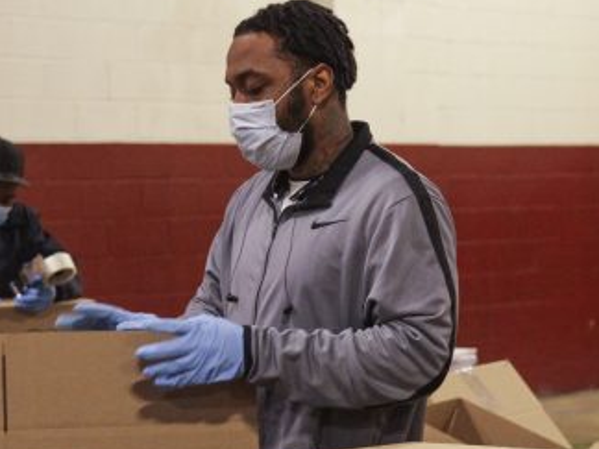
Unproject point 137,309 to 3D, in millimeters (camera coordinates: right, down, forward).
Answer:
(-713, 376, 7757)

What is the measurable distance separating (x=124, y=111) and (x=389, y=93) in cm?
158

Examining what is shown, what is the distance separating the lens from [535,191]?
31.3 ft

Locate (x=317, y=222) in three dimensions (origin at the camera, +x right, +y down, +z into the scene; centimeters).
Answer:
(3, 0, 293)

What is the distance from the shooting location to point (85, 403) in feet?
10.2

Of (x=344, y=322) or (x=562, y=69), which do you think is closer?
(x=344, y=322)

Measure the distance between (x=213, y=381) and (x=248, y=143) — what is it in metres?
0.41

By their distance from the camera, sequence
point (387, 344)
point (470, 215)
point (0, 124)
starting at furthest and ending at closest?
point (470, 215) > point (0, 124) > point (387, 344)

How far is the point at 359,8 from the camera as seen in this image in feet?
27.7

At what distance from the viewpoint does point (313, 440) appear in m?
2.89

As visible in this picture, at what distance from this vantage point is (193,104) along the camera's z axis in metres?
7.83

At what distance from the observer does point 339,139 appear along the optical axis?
3056 mm

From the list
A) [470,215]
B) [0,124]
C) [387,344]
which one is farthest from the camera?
[470,215]

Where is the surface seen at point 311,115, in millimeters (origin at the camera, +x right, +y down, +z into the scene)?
(21, -189, 3031)

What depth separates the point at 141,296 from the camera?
7.75 metres

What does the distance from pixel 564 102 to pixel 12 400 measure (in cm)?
693

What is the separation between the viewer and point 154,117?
25.3 ft

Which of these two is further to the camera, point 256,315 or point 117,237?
point 117,237

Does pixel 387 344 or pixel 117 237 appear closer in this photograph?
pixel 387 344

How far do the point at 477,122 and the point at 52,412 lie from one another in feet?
20.8

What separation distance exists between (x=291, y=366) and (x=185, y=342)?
21 centimetres

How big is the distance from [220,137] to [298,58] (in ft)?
16.2

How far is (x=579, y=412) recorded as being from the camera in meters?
9.31
